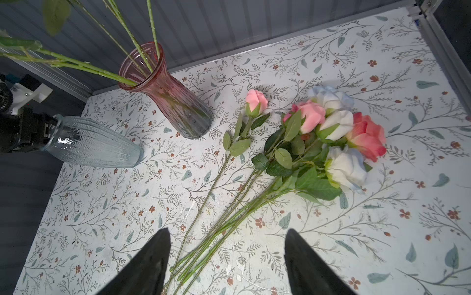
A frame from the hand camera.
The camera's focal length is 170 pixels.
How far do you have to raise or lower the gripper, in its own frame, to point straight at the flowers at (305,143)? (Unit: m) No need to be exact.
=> Down: 0.06 m
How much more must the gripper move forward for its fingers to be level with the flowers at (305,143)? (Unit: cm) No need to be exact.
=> 24 cm
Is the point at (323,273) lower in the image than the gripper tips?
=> Yes
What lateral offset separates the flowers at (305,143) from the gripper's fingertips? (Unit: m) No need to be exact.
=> Right: 0.16 m
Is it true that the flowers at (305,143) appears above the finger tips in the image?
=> Yes
